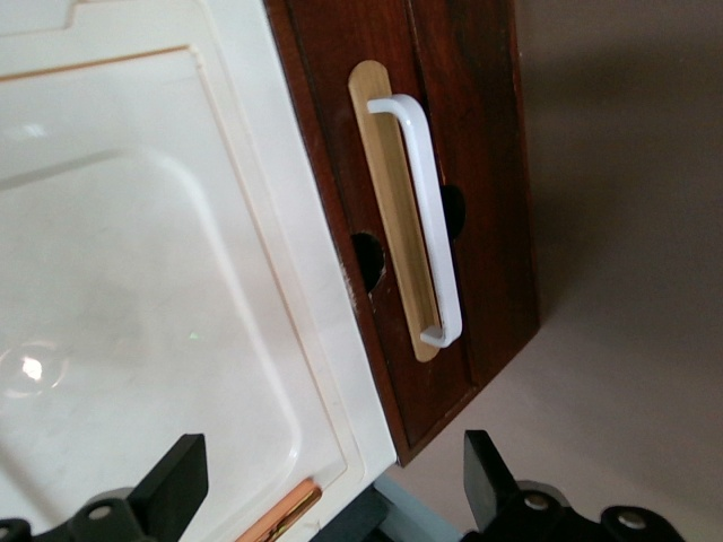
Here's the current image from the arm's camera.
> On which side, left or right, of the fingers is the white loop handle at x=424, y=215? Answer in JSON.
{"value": "right"}
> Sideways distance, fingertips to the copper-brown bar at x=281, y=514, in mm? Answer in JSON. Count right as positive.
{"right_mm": -38}
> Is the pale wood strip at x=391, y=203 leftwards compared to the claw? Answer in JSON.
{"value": false}
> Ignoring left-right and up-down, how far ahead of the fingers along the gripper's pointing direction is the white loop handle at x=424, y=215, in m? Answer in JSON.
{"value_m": 0.108}
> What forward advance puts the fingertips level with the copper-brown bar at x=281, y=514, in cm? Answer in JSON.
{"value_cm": 8.6}
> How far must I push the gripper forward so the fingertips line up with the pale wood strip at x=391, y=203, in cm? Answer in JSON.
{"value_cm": 12.5}
